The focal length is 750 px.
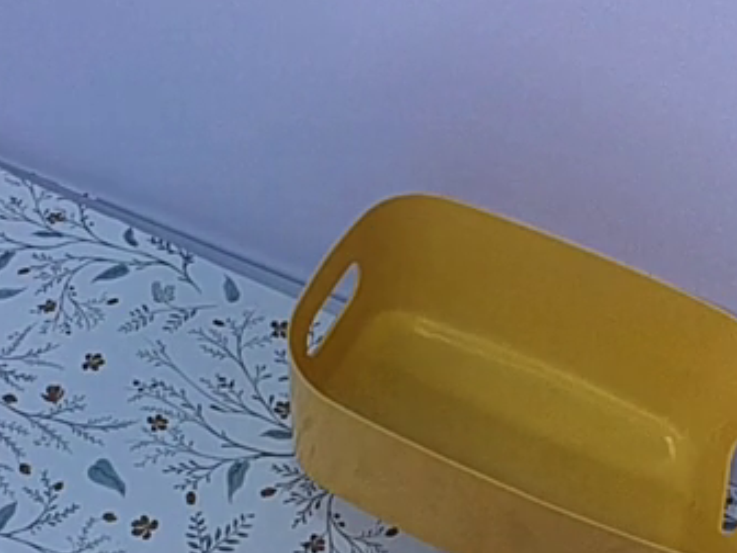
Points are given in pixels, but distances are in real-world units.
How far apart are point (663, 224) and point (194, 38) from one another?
0.355m

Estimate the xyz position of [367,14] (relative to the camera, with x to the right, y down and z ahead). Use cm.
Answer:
(0.1, -16.8, 46.2)

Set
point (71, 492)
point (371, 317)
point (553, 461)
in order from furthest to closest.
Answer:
1. point (371, 317)
2. point (553, 461)
3. point (71, 492)

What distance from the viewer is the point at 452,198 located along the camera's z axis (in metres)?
0.520

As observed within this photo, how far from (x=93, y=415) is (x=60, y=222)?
0.214m

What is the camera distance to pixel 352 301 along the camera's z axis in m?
0.526

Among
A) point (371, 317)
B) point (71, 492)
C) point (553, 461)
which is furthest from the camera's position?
point (371, 317)

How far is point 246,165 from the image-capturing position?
577mm

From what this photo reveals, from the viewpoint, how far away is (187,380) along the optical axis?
522mm

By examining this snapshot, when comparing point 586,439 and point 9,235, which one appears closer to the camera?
point 586,439

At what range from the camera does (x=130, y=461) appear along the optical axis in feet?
1.529

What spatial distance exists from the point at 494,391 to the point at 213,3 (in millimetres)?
348

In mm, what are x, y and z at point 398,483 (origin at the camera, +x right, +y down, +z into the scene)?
(17, 116, 408)

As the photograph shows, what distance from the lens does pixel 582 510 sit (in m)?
0.490

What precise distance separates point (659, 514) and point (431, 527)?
18.6 cm

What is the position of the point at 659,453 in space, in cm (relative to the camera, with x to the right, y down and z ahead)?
(22.3, 13.2, 53.2)

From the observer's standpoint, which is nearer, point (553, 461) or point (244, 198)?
point (553, 461)

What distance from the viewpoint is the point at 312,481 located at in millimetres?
480

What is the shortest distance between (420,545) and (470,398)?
0.127 metres

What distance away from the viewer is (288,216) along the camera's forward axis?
59.3cm

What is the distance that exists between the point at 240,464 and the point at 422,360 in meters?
0.162

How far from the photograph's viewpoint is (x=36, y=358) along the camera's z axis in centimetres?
51.4

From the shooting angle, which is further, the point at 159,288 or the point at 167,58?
the point at 159,288
